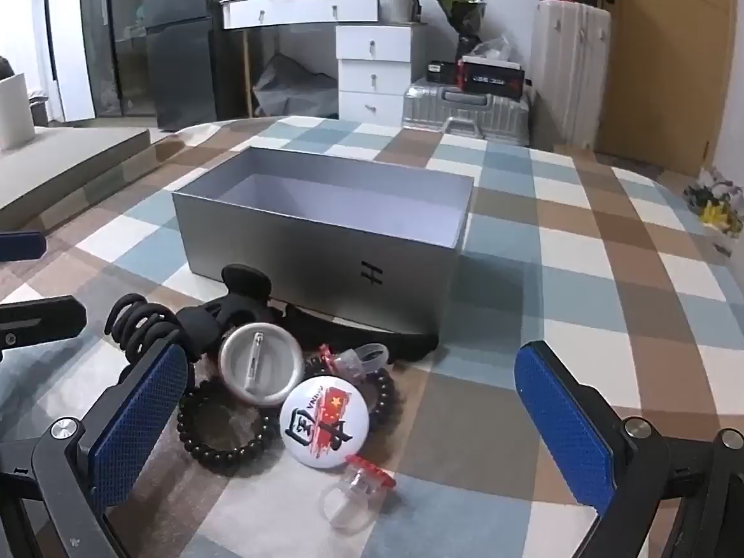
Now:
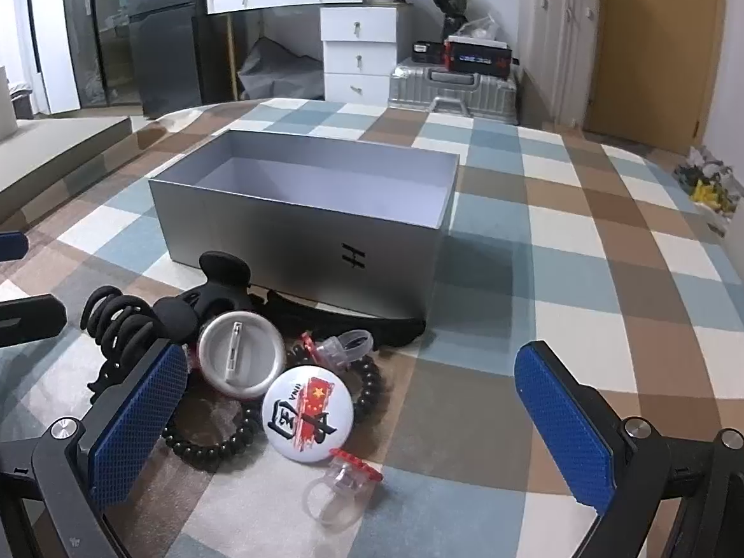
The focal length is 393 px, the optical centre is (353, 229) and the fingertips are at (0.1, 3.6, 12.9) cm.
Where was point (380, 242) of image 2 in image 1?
[398, 260]
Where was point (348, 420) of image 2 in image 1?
[363, 429]
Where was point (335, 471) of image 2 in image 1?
[350, 476]
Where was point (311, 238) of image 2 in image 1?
[331, 255]
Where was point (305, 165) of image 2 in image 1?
[324, 183]
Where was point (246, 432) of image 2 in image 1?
[264, 439]
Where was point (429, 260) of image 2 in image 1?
[445, 279]
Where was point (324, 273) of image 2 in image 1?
[343, 288]
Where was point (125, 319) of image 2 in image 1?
[150, 327]
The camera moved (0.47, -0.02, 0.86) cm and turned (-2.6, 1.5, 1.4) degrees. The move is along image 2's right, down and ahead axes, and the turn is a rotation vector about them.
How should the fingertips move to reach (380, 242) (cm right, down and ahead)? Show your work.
Same point in image 1: (398, 260)
Lens distortion: small
Without the rotation = (398, 260) rotated by (2.6, -1.5, -1.4) degrees = (388, 241)
Disparity in x = 388 - 380 = 8 px, too small to triangulate
Depth ≈ 18.9 cm
Right of the camera = (x - centre x) × depth / focal length = (380 - 353) × 18.9 / 393 = 1.3 cm
Down from the camera = (y - centre y) × depth / focal length = (242 - 229) × 18.9 / 393 = 0.6 cm
From the fingertips = (right, down, depth) - fingertips = (1.3, 0.6, 18.9) - (0.1, 3.6, 12.9) = (1.2, -3.0, 6.0) cm
Would closing now pinch that exact spot? no
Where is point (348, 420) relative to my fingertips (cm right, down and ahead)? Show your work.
Same point in image 1: (363, 429)
Lens distortion: too large to triangulate
Depth ≈ 14.4 cm
Right of the camera ≈ -0.2 cm
Down from the camera ≈ 7.7 cm
From the fingertips = (right, down, depth) - fingertips = (-0.2, 7.7, 14.4) - (0.1, 3.6, 12.9) = (-0.3, 4.1, 1.5) cm
Would closing now pinch that exact spot? no
